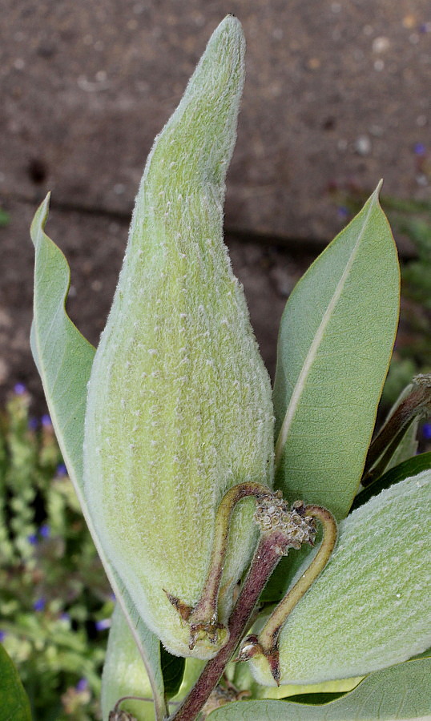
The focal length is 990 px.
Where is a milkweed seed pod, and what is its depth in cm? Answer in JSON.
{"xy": [180, 372], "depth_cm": 15.2}
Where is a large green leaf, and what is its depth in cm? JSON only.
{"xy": [336, 361], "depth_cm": 17.5}
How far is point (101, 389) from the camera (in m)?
0.157
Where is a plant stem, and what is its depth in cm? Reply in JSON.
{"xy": [304, 581], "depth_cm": 15.9}
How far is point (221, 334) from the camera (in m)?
0.155
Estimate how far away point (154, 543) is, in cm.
15.6
